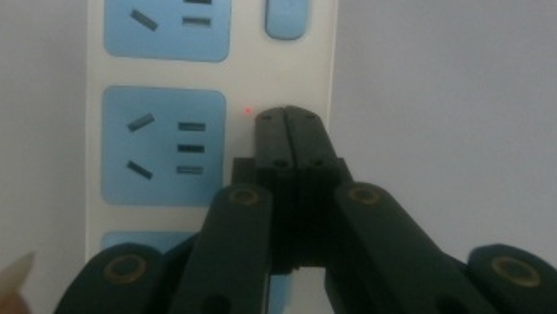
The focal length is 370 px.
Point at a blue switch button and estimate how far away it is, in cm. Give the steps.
Location: (287, 4)
Endpoints: (265, 5), (309, 5)
Apparent size = 309 - 265 = 44 px
Real size ~ 1.2 cm
Distance = focal length * real size / apparent size = 370 * 1.2 / 44 = 10.1 cm
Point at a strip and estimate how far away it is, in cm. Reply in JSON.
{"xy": [173, 79], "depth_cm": 10.2}
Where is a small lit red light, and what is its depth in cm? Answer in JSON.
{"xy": [247, 111], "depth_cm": 10.5}
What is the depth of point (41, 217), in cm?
13.2
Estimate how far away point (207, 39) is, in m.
0.102
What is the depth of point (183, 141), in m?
0.104
